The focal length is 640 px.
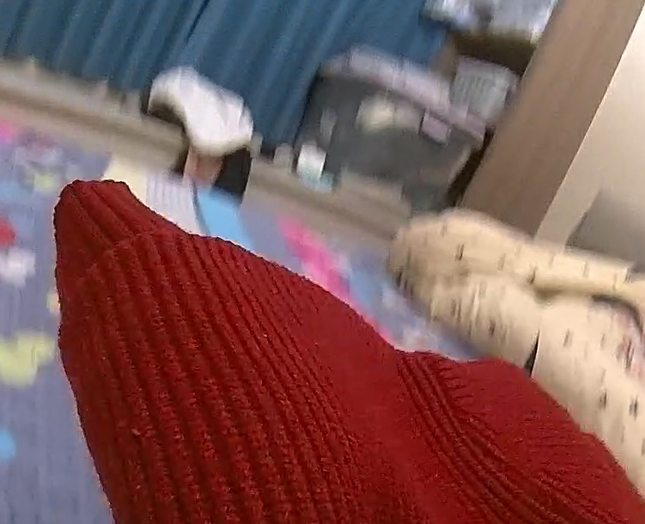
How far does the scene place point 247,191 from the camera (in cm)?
213.7

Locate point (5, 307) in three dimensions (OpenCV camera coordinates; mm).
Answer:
(-291, 34, 541)

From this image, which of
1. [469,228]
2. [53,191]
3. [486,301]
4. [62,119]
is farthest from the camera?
[62,119]

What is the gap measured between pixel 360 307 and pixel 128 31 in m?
1.75

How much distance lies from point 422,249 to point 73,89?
1.42 metres

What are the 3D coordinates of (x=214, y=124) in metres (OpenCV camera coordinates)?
(-0.334, -0.444, 1.999)

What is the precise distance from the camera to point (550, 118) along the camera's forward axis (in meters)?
2.45

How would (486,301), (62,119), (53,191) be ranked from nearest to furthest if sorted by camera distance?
(53,191) < (486,301) < (62,119)

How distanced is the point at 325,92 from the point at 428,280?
1.40 meters

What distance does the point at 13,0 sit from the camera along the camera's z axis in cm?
215.0

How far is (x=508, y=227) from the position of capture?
8.353ft

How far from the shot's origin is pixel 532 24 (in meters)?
2.43

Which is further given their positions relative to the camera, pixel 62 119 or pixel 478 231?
pixel 62 119

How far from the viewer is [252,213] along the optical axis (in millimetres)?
1550

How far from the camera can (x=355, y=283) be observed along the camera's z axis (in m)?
1.38

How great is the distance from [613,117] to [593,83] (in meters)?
0.16

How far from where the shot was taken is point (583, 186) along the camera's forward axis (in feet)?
8.15

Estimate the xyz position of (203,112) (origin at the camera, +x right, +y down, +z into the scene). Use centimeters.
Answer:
(-37.2, -48.9, 200.8)

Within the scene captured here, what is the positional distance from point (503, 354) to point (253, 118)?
1.80 meters

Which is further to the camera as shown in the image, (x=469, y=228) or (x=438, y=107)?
(x=438, y=107)

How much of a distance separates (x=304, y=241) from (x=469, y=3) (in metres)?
1.87

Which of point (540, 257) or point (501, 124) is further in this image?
point (501, 124)

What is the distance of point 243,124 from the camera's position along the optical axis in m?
2.07
